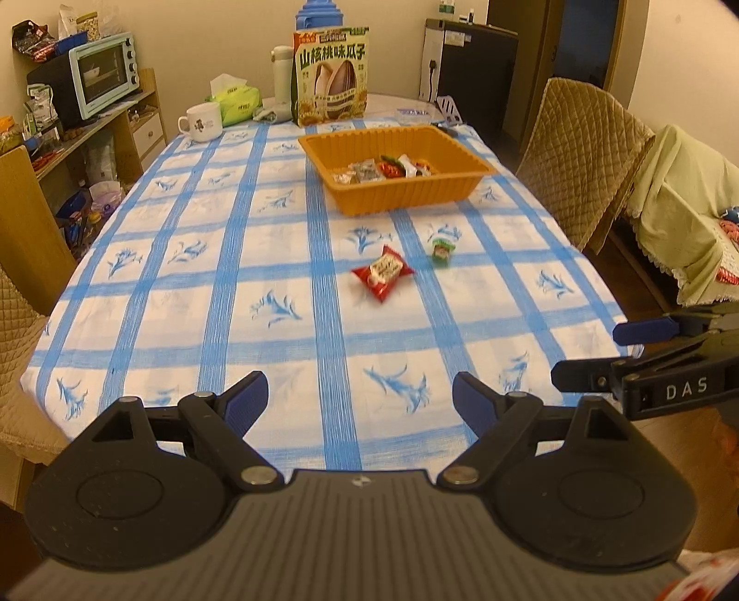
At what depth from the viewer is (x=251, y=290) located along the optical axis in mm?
383

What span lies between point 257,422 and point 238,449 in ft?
0.757

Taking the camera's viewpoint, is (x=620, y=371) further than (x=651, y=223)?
No

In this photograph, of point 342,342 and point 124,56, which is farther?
point 124,56

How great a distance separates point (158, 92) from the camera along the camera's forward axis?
1208mm

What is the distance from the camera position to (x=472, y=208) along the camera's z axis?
0.525m

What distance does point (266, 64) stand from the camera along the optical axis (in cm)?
121.4

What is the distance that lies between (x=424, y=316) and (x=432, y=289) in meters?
0.044

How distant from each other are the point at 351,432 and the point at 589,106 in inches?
41.86

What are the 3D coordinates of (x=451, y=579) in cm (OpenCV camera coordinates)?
(1.3, 4.1, 3.5)

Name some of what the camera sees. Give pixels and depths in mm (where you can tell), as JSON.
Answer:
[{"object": "blue-checked tablecloth", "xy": [277, 277], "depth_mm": 400}, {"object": "toaster oven", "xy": [101, 74]}, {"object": "white mug", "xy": [204, 121], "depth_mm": 674}, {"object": "orange tray", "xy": [351, 204], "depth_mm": 465}, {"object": "large sunflower-seed bag", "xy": [331, 74], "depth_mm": 693}, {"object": "small green candy", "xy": [443, 250], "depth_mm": 425}]

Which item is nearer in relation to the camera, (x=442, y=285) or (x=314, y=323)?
(x=314, y=323)

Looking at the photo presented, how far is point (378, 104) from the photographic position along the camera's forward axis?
36.27 inches

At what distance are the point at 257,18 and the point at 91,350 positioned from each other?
4.683 ft

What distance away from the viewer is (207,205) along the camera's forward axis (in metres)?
0.511

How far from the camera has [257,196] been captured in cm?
52.8

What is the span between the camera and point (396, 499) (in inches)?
2.10

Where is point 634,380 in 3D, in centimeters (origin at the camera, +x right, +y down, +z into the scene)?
(12.6, 4.0, 11.8)
